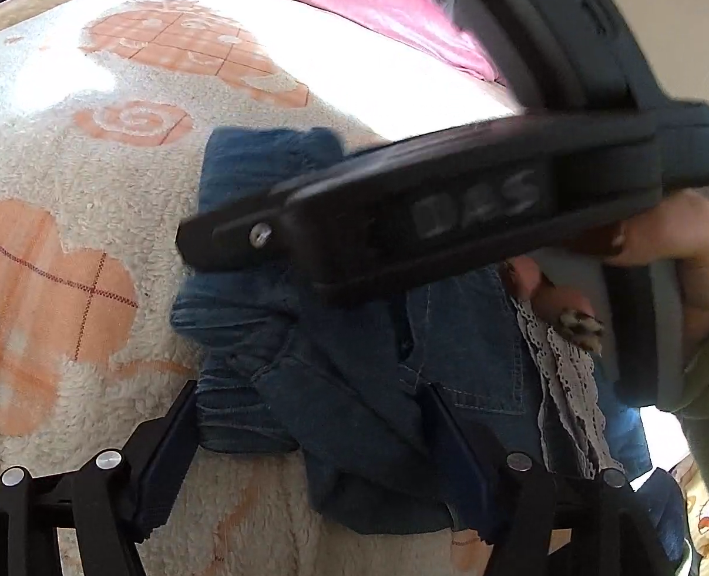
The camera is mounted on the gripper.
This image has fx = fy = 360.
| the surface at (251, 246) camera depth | 8 cm. |
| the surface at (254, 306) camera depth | 9 cm. |
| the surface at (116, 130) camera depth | 15 cm. |
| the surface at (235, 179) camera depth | 11 cm. |
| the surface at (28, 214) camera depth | 10 cm. |
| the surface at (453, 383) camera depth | 13 cm. |
